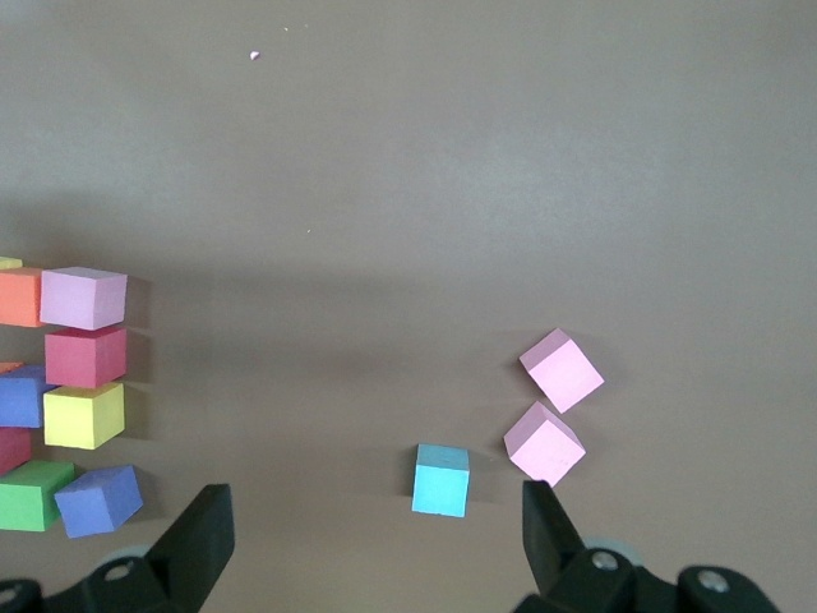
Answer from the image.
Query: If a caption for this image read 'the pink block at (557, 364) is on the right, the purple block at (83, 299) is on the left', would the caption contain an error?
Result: no
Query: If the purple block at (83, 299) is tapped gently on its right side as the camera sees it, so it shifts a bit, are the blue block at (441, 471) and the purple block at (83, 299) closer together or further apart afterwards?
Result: further apart
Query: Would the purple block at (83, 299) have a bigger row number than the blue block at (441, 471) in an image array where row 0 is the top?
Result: no
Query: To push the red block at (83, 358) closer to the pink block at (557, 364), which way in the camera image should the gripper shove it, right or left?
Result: right
